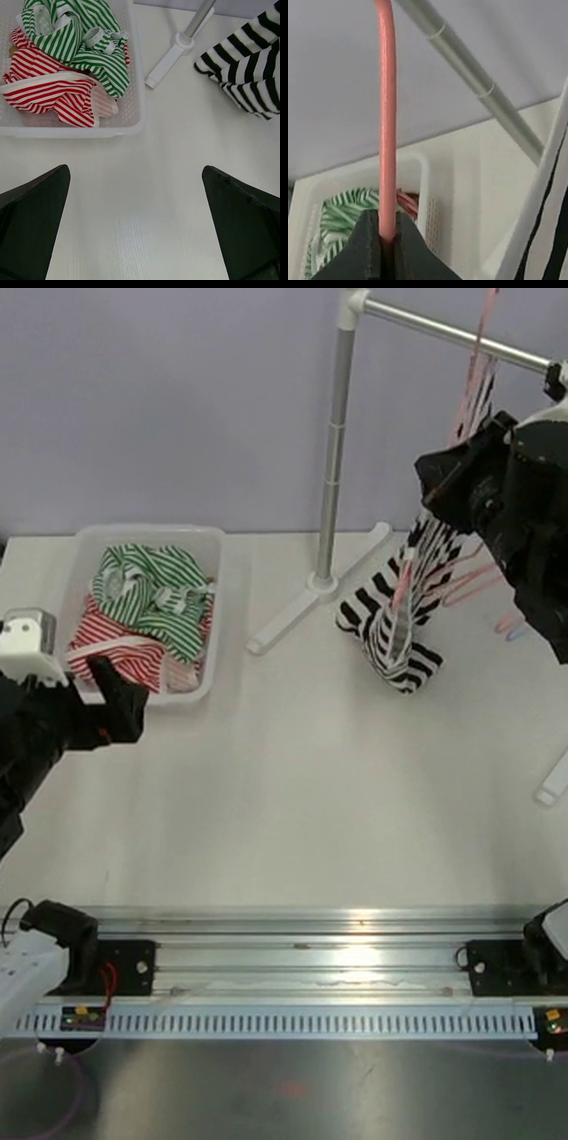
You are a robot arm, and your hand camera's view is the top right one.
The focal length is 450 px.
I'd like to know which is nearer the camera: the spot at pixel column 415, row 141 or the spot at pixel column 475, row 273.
spot at pixel column 475, row 273
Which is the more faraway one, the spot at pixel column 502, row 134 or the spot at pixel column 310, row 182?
spot at pixel column 310, row 182
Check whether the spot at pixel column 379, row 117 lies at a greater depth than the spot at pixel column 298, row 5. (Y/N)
Y
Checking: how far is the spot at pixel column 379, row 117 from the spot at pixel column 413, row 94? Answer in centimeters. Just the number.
9.4
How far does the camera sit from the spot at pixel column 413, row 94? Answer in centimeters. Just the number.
72.3
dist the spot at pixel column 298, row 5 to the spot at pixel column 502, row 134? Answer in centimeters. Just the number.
37.3
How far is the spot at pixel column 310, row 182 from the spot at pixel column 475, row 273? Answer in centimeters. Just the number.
47.3
